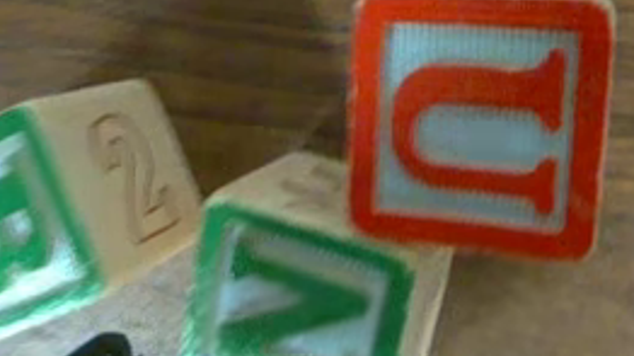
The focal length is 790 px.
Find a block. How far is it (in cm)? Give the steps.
Pixel: (477, 107)
Edge pixels: (348, 112), (606, 130)
Size in the image = √((606 - 348)² + (130 - 112)²) = 259 px
Actual size ≈ 3.0 cm
Depth = focal length × actual size / size in the image = 790 × 3.0 / 259 = 9.2 cm
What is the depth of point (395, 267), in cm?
9.5
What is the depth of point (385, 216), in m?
0.094
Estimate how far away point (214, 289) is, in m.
0.103
